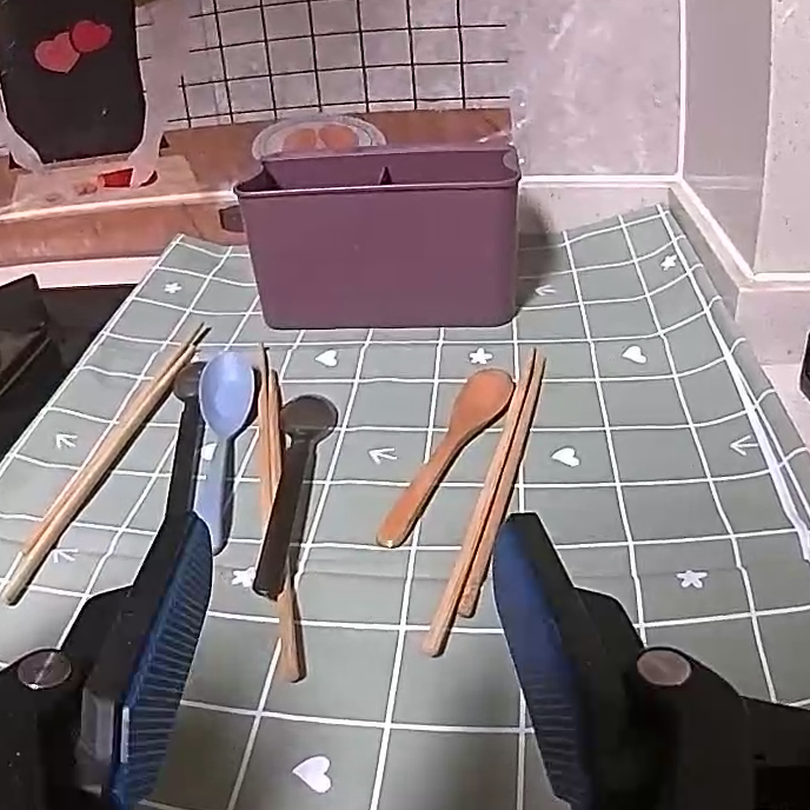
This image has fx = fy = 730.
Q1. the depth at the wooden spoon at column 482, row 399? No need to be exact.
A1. Roughly 41 cm

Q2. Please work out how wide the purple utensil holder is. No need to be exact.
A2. Roughly 18 cm

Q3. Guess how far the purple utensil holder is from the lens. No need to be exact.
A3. Roughly 47 cm

